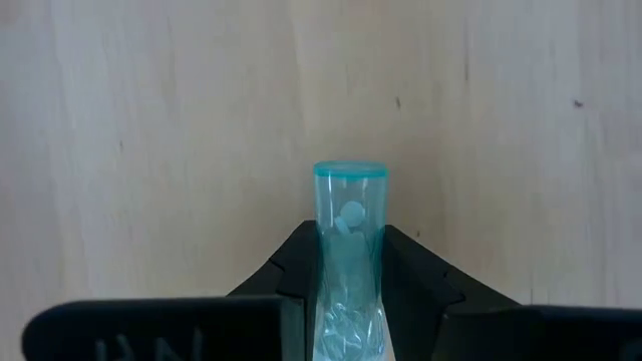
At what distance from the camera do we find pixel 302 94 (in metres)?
0.114

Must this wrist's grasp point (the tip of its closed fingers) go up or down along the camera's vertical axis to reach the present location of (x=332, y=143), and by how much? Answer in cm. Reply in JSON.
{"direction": "up", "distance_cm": 3.3}

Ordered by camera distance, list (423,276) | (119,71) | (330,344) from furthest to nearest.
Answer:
(119,71)
(330,344)
(423,276)

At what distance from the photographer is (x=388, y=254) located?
8.7 cm

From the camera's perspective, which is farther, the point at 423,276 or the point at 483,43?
the point at 483,43

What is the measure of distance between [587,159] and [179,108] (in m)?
0.142

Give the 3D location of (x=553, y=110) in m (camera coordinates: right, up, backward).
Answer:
(0.076, 0.024, -0.106)

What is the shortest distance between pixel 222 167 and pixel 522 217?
0.106 metres

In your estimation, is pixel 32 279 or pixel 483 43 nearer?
pixel 483 43

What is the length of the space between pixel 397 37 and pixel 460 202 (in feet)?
0.197

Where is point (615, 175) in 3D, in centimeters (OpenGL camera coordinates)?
(9.6, 0.2, -10.5)

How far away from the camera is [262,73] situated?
0.115 metres

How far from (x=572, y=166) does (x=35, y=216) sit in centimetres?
19.9

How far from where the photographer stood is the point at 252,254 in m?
0.119

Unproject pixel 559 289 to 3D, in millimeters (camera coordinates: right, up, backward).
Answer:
(80, -36, -109)

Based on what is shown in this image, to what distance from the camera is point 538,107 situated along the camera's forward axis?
10.7 cm

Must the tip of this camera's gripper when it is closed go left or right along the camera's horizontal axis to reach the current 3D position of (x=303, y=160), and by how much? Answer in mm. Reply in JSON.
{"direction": "left", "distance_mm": 17}

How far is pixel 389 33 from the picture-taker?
0.110m

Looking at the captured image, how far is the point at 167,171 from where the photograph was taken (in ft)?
0.396

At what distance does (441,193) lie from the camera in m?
0.111

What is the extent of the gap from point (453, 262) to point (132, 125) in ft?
0.416

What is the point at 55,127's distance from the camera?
12.4 centimetres

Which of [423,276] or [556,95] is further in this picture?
[556,95]

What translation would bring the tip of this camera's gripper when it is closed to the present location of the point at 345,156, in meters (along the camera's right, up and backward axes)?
(-0.003, 0.028, -0.004)

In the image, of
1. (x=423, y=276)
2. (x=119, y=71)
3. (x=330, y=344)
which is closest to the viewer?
(x=423, y=276)

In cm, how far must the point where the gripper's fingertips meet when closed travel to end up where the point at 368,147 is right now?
3.2

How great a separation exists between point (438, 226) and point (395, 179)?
22 millimetres
